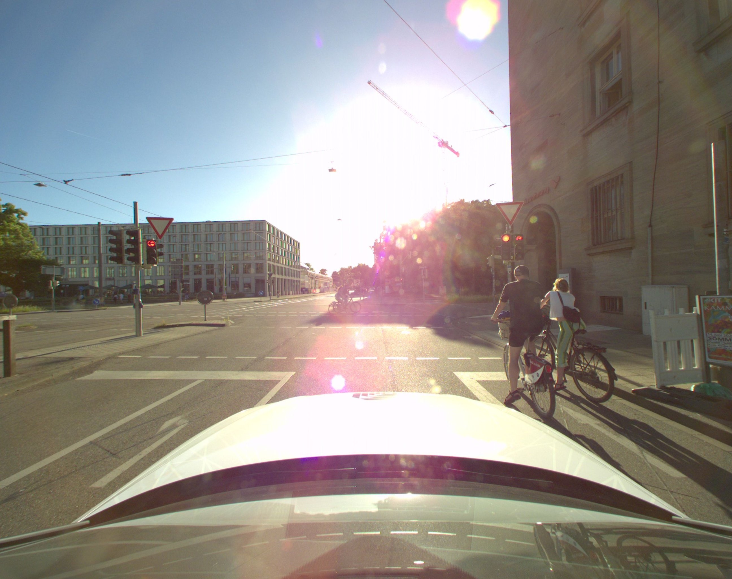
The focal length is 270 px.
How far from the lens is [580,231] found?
9810 mm

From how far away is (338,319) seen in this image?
45.6ft

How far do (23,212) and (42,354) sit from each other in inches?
2327

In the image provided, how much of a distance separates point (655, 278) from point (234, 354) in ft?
36.1

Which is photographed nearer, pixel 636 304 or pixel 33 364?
pixel 33 364

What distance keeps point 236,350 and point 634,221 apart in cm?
1152

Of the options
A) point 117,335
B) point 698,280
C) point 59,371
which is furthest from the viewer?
point 117,335

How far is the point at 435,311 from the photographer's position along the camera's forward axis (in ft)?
59.4

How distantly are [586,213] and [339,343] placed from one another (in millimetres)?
9485

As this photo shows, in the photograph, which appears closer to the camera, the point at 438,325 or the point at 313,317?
the point at 438,325

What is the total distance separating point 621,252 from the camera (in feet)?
26.9

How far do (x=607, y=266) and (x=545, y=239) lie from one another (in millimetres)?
5391

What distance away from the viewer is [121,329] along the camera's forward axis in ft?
38.2

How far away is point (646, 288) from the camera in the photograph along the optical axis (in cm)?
716

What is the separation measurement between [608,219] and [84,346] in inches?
630

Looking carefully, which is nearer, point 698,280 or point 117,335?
point 698,280

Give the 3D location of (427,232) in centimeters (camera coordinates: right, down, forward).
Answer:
(919, -889, 4456)

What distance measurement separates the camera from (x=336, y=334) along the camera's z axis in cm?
957

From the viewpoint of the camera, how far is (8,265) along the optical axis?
3606 centimetres

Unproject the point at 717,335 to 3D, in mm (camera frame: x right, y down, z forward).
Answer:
(4439, 604, 3513)

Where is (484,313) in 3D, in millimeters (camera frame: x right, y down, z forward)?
(6731, 1520, 16257)

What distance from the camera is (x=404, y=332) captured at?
9958 mm

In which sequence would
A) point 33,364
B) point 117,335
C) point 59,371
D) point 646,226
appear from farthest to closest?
point 117,335, point 646,226, point 33,364, point 59,371
